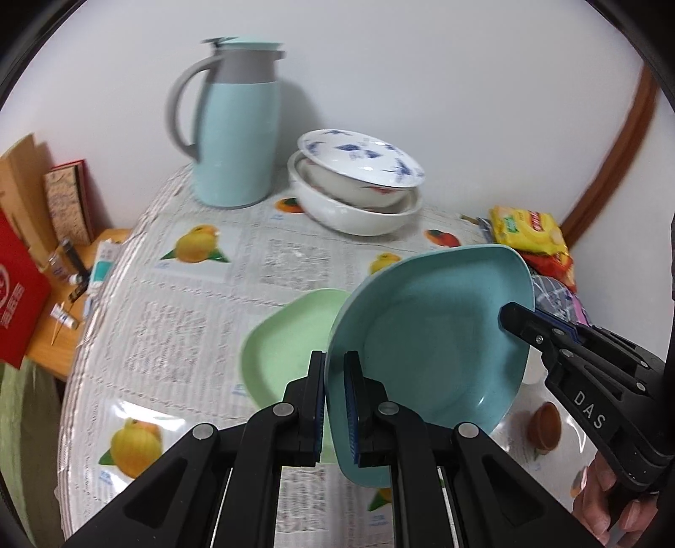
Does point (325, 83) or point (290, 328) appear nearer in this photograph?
point (290, 328)

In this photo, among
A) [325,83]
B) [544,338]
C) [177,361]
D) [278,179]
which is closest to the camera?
[544,338]

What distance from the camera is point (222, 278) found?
0.265 meters

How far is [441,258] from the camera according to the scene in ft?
0.402

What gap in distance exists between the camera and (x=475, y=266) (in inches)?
5.37

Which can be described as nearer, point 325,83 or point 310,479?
point 310,479

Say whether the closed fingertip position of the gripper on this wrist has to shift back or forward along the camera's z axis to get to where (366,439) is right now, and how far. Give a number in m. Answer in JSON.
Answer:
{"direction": "back", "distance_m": 0.062}

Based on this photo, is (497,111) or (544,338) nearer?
(544,338)

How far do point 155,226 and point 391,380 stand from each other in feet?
1.106

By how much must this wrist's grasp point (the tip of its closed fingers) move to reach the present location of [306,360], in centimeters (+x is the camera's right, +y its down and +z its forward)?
(-2.4, 2.5, 9.5)

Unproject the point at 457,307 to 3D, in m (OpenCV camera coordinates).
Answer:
(0.075, 0.008, 0.145)

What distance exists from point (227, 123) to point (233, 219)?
13.0 cm

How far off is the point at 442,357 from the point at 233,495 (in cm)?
13.7

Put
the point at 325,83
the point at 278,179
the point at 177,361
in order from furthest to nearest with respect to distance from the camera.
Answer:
1. the point at 278,179
2. the point at 325,83
3. the point at 177,361

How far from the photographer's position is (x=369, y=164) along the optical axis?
1.283 feet

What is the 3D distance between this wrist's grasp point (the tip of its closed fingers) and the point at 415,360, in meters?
0.048

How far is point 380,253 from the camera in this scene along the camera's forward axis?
0.344 meters

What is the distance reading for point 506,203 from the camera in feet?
1.621

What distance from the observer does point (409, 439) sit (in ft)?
0.205

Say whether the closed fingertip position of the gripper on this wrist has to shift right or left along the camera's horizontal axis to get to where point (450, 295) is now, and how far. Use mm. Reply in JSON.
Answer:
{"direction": "right", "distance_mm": 69}

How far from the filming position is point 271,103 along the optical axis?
0.831 feet

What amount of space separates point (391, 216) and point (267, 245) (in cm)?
15.4

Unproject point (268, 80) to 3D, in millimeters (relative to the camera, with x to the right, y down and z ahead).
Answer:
(-76, -251, 223)

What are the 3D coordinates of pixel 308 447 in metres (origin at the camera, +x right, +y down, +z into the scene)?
(-0.007, 0.044, 0.065)

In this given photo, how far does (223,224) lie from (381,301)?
10.54 inches

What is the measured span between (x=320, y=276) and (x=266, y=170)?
7.01 inches

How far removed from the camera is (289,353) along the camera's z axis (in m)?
0.225
